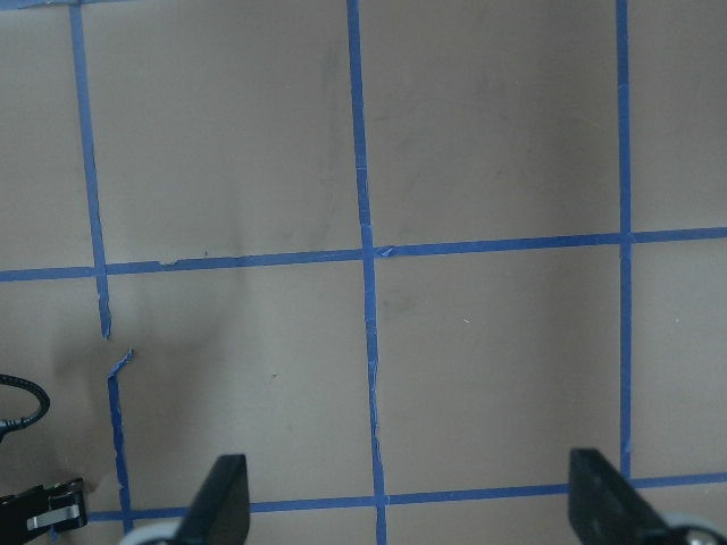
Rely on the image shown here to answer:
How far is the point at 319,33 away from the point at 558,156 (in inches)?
9.34

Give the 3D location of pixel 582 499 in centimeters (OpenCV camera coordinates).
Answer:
(5.6, 5.8, 13.7)

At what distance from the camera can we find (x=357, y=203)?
47.6 centimetres

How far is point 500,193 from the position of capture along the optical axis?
1.562 feet

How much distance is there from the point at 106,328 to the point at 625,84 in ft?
1.698

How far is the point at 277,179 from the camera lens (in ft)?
1.552

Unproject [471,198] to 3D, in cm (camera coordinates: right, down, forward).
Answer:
(9.6, -6.9, 47.6)

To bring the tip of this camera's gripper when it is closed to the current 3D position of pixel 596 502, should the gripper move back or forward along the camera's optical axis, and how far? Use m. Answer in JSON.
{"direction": "back", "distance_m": 0.032}

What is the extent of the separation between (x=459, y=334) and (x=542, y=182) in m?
0.157

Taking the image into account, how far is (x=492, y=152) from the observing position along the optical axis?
1.549 feet

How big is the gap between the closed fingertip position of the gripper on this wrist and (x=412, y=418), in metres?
0.347

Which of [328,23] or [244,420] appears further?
[244,420]

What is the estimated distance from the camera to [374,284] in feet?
1.587

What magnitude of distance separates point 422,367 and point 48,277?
352mm

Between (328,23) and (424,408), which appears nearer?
(328,23)

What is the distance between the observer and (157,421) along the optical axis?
0.494 metres

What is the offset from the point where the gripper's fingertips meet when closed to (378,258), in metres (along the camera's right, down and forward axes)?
(0.000, -0.072, 0.321)

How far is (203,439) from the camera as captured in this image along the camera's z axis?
497 mm

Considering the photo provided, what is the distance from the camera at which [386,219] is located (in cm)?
47.8

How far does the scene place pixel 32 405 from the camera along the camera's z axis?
0.492 m

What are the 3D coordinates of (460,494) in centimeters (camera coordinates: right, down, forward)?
(9.1, 21.1, 50.5)

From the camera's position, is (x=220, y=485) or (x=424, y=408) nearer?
(x=220, y=485)

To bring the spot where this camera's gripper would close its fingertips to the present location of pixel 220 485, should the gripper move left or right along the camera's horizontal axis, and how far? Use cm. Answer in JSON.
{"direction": "left", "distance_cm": 4.7}

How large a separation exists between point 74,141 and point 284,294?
0.230 m

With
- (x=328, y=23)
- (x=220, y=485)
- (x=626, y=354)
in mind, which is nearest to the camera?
(x=220, y=485)

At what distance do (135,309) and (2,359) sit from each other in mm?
134

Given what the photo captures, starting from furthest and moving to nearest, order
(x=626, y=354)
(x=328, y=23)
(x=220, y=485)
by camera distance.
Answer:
(x=626, y=354) > (x=328, y=23) > (x=220, y=485)
